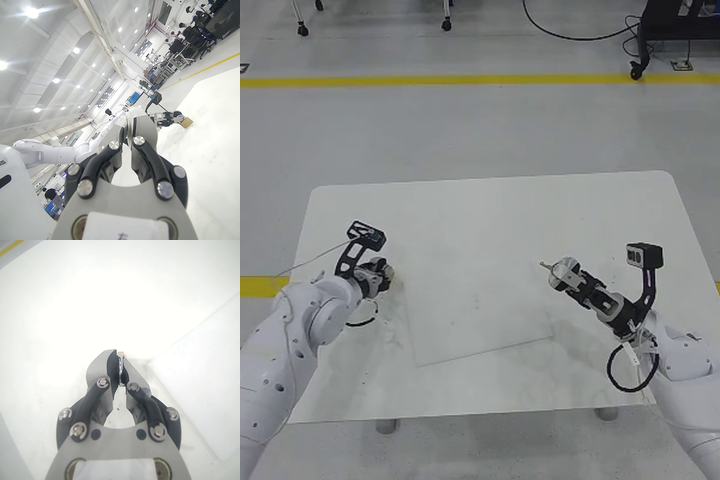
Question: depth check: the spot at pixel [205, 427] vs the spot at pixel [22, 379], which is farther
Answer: spot at pixel [22, 379]

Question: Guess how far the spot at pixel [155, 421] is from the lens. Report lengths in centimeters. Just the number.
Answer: 6.8

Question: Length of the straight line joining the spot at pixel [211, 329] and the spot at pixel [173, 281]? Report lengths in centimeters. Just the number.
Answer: 9.8

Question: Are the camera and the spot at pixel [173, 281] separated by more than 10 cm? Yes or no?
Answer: yes

